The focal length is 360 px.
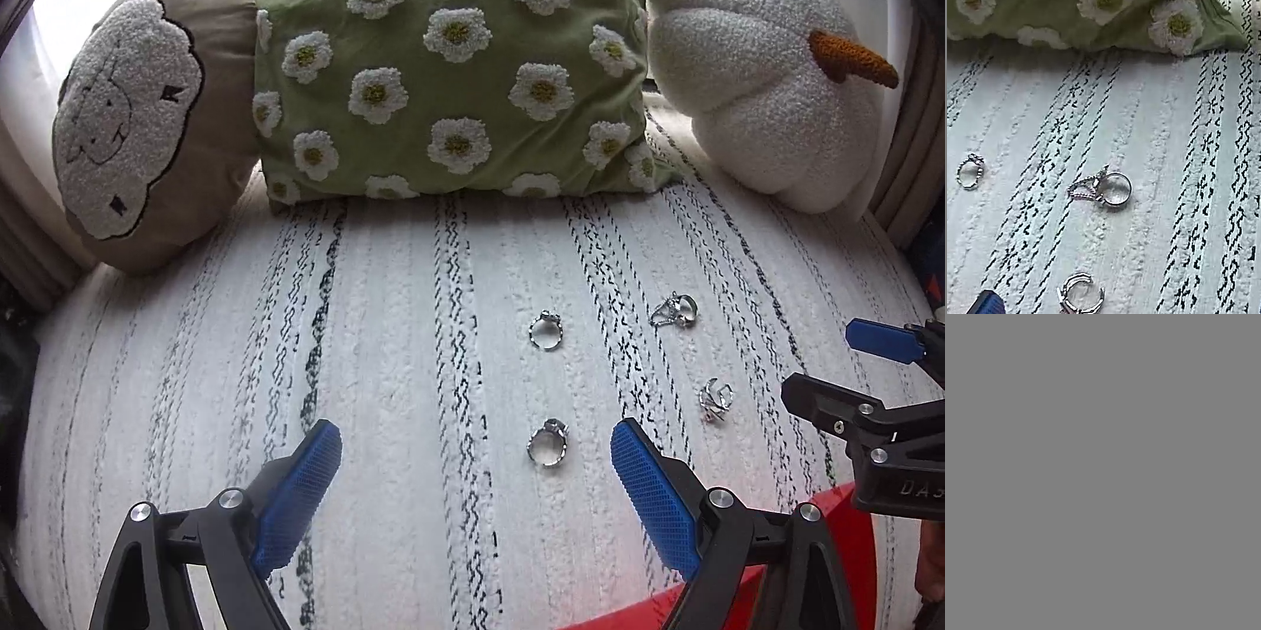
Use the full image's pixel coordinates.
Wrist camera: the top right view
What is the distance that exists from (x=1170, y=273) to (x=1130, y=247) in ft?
0.091

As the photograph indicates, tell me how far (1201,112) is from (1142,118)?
42 mm

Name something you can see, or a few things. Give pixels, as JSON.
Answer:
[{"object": "beaded ring", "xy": [970, 170]}, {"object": "stone ring", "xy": [1104, 187]}, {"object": "open-band ring", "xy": [1079, 296]}]

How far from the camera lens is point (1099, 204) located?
218 mm

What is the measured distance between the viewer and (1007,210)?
0.740 feet

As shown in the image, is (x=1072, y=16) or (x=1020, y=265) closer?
(x=1020, y=265)

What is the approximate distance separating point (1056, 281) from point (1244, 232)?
11.3cm

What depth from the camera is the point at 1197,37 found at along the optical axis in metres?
0.270

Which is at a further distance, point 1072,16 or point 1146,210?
point 1072,16

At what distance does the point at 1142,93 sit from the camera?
0.859 ft

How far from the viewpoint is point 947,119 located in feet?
0.923

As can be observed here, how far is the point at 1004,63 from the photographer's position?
0.308 metres

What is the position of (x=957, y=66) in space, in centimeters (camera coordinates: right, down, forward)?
(-14.0, -8.8, 31.9)

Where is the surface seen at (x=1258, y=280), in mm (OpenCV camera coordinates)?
(85, 67, 177)

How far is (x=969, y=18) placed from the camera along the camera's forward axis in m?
0.286

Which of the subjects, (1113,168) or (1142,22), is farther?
(1142,22)

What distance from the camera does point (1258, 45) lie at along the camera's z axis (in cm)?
27.8

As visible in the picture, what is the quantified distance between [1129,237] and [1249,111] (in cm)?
12.5
